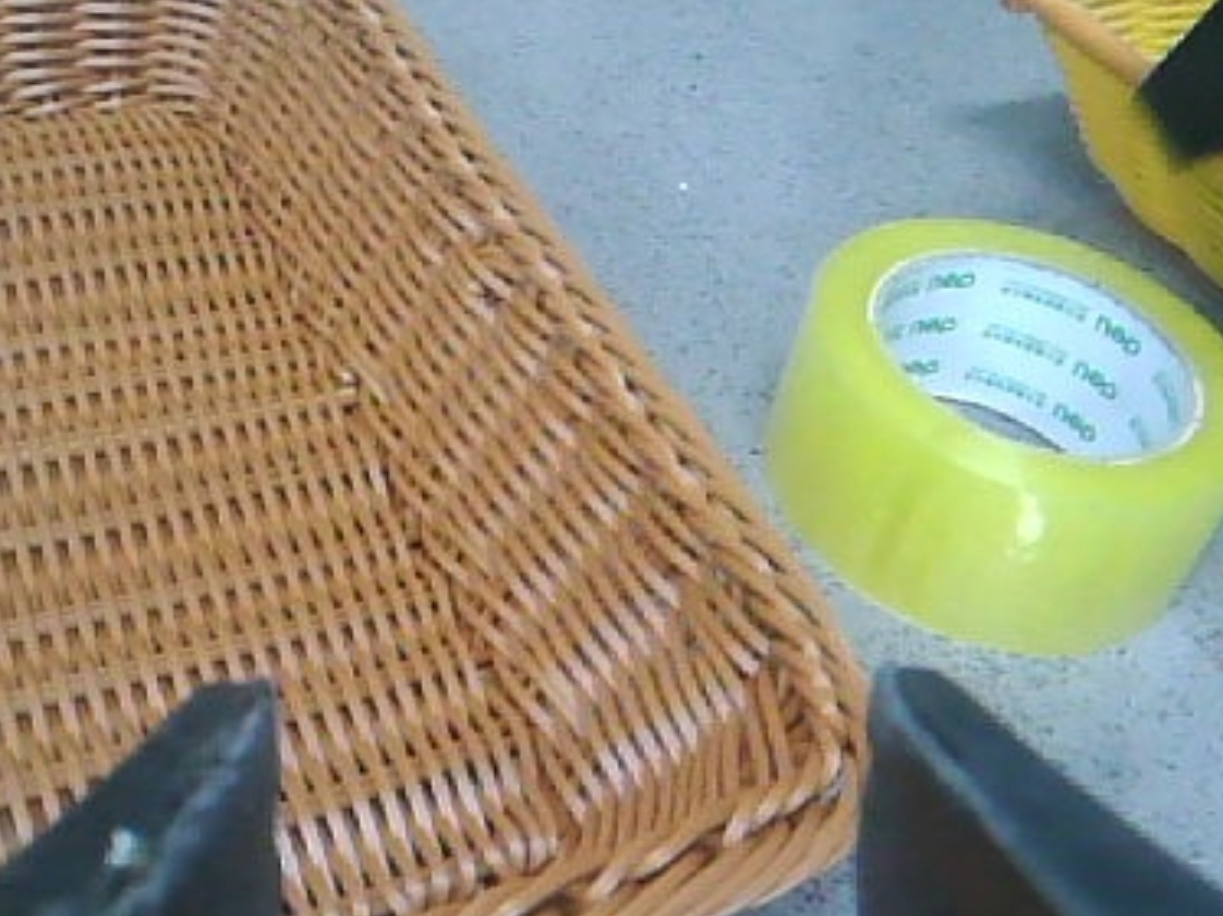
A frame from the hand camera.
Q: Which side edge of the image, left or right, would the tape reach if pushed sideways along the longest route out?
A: left
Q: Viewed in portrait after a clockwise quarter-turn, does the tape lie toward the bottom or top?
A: bottom
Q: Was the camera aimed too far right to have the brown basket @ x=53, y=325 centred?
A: yes
